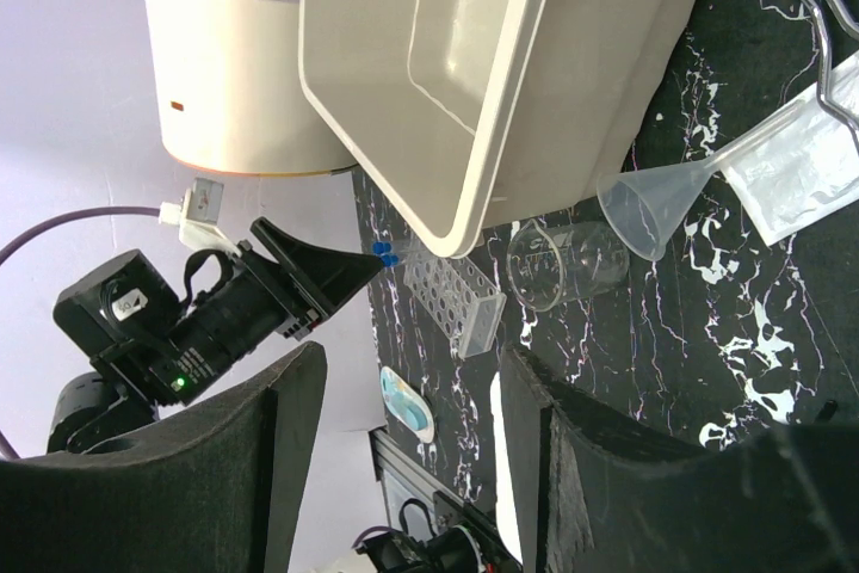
### If you counted objects on each side of the photo's vertical midline, which side's count, left or right, would leave out the white packet located at (813,155)?
left

### If a spotlight crossed the photo starting at the left edge, would it light the white packet located at (813,155) after or before lighting the centre?
after

